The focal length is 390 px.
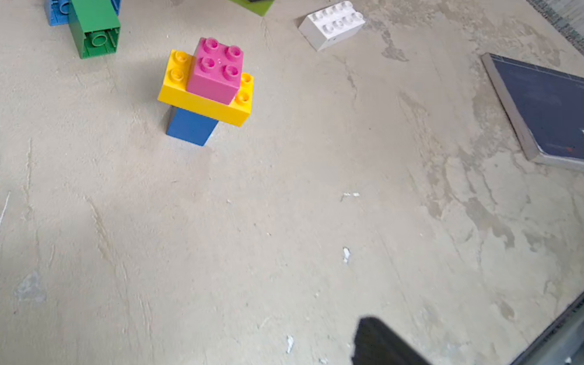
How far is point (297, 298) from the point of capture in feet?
0.962

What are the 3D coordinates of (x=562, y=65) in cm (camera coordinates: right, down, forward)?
(32.8, -14.8, 60.6)

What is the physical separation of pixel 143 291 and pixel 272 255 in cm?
9.4

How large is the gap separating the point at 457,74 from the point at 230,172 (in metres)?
0.311

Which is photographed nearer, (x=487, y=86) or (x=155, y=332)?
(x=155, y=332)

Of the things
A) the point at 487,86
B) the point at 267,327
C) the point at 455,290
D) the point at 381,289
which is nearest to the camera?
the point at 267,327

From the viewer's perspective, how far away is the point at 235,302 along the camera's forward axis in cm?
27.0

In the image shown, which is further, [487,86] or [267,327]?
[487,86]

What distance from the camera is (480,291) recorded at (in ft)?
1.229

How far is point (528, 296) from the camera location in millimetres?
396

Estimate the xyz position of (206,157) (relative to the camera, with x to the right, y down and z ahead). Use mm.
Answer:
(-66, -17, 299)

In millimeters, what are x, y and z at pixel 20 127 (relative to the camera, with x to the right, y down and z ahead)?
(-188, -33, 234)

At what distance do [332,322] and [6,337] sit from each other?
20.4cm

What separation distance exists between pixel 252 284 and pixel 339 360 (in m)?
0.068

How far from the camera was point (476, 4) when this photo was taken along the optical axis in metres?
0.589

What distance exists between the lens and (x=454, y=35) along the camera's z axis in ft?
1.736

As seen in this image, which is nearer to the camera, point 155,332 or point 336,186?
point 155,332

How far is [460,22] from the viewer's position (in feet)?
1.807

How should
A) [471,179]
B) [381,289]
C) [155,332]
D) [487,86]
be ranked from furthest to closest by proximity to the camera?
[487,86], [471,179], [381,289], [155,332]

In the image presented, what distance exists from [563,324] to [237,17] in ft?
1.157

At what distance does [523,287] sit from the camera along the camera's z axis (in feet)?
1.305

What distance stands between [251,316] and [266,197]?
3.16 inches

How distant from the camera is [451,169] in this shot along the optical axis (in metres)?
0.423
